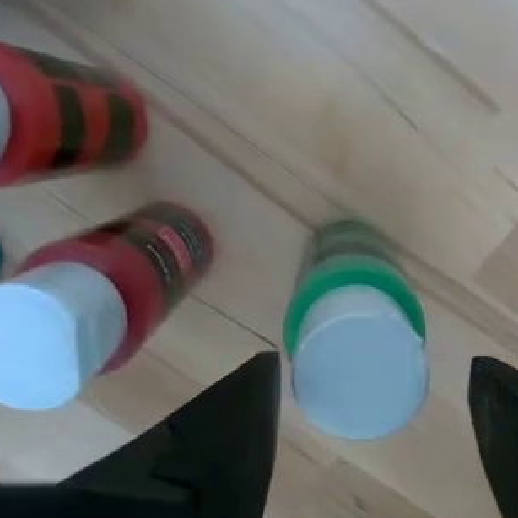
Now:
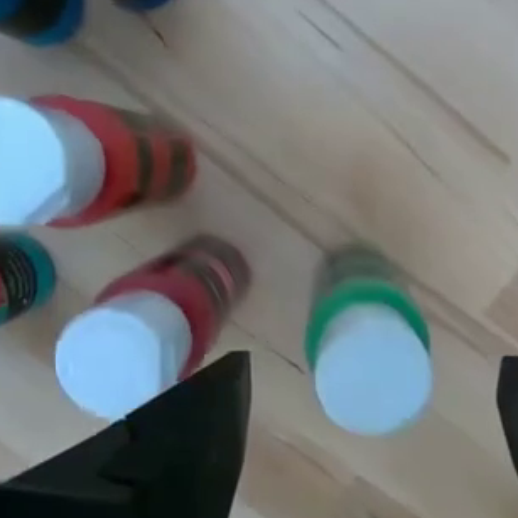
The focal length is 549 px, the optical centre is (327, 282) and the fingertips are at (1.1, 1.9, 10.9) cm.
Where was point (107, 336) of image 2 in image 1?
[12, 314]
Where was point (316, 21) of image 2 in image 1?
out of view
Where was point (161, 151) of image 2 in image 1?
[95, 104]
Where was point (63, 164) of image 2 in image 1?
out of view
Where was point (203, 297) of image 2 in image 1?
[146, 270]
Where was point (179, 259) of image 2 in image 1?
[124, 227]
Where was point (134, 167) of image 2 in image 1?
[54, 121]
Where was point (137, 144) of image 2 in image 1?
[58, 93]
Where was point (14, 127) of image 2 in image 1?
out of view
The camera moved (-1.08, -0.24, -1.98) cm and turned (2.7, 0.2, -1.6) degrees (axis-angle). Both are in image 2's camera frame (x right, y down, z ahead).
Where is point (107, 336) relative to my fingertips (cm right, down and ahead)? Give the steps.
Same point in image 1: (12, 314)
Lens distortion: small
Corrected for the turn = (12, 314) rotated by (-2.7, -0.2, 1.6) degrees = (7, 331)
Disparity in x = 7 - 107 = -100 px
Pixels from centre = 7 - 327 = -320 px
Depth = (focal length × move right - pixels from centre × move ahead) / disparity = (549 × (-1.08) - (-320) × (-1.98)) / (-100) = (-592.92 - 633.6) / (-100) = -1226.52 / (-100) = 12.3 cm
Right of the camera = (x - centre x) × depth / focal length = (107 - 327) × 12.3 / 549 = -4.9 cm
Down from the camera = (y - centre y) × depth / focal length = (336 - 282) × 12.3 / 549 = 1.2 cm
Offset = (right, down, depth) - fingertips = (-4.9, 1.2, 12.3) - (1.1, 1.9, 10.9) = (-6.0, -0.7, 1.4) cm
Between the fingers? no
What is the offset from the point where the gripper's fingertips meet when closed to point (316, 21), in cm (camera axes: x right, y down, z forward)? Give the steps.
Same point in image 1: out of view, so can't triangulate
Estimated depth ≈ 20.0 cm
Right of the camera = (x - centre x) × depth / focal length = (316 - 327) × 20.0 / 549 = -0.4 cm
Down from the camera = (y - centre y) × depth / focal length = (21 - 282) × 20.0 / 549 = -9.5 cm
Offset = (right, down, depth) - fingertips = (-0.4, -9.5, 20.0) - (1.1, 1.9, 10.9) = (-1.5, -11.4, 9.1) cm
Between the fingers? no
